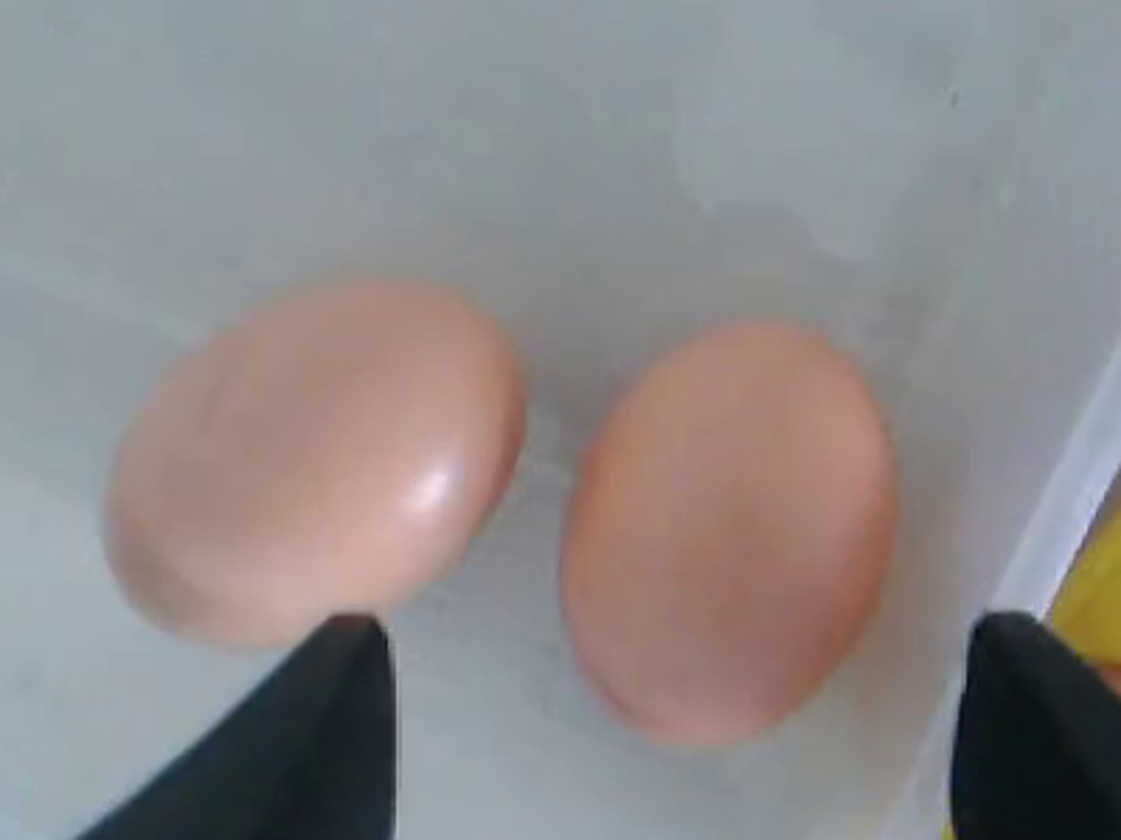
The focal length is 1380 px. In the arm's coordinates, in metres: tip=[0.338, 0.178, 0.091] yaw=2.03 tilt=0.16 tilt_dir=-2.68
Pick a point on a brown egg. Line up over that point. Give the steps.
Brown egg: pixel (729, 540)
Where the gripper would land: (678, 538)
Gap right in the picture ~ 0.007 m
Gap up in the picture ~ 0.000 m
Picture right, in the arm's axes = (cos(yaw), sin(yaw)) = (cos(2.03), sin(2.03)) = (-0.443, 0.896)
Picture up, in the arm's axes = (-sin(yaw), cos(yaw)) = (-0.896, -0.443)
Move = gap right * picture right + gap up * picture up = 0.007 * (-0.443, 0.896) + 0.000 * (-0.896, -0.443) = (-0.003, 0.006) m
New position = tip + move = (0.338, 0.178) + (-0.003, 0.006) = (0.335, 0.184) m
Length of the move = sqrt((-0.003)**2 + 0.006**2) = 0.007 m
Lined up to begin with (within 0.02 m)? 0.007 < 0.02, so yes
